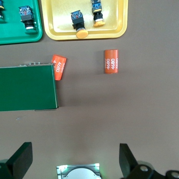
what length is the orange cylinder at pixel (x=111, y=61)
Roughly 3.1 inches at its longest.
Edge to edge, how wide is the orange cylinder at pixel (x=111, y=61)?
It measures about 1.8 inches.
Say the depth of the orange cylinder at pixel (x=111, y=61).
It's 19.6 inches away.
